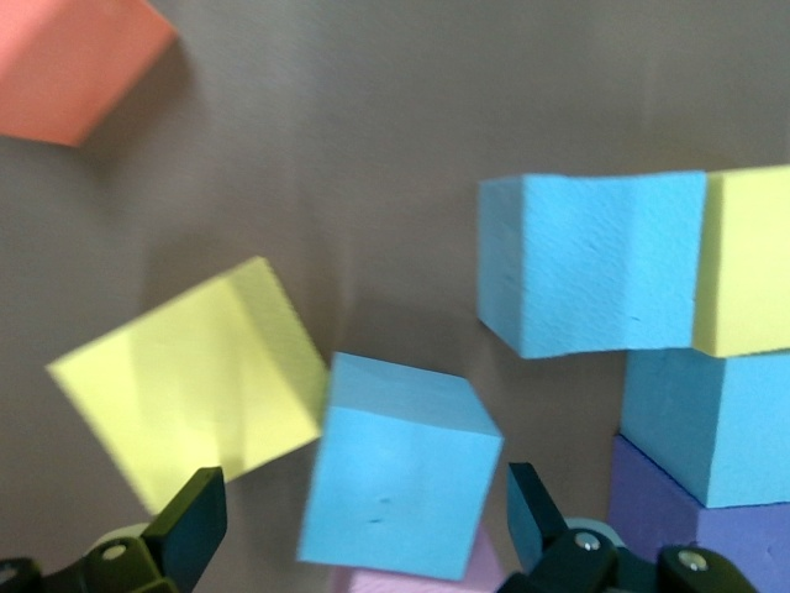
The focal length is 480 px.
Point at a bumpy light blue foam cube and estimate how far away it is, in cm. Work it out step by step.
Pixel: (709, 416)
Endpoints: (705, 355), (705, 505)
Span in pixels = 505 - 355 = 150 px
Physical span ~ 5.8 cm
Distance = focal length * physical span / span in pixels = 480 * 5.8 / 150 = 18.6 cm
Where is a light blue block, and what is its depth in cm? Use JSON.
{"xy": [410, 444], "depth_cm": 16.0}
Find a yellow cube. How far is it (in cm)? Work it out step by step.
Pixel: (742, 315)
Endpoints: (741, 169), (741, 353)
Span in pixels = 353 - 169 = 184 px
Physical span ~ 6.1 cm
Distance = focal length * physical span / span in pixels = 480 * 6.1 / 184 = 15.9 cm
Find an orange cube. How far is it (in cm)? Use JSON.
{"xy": [72, 54], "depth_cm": 14.5}
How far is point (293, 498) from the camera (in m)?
0.227
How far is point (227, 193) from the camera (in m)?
0.194
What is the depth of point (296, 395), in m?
0.154
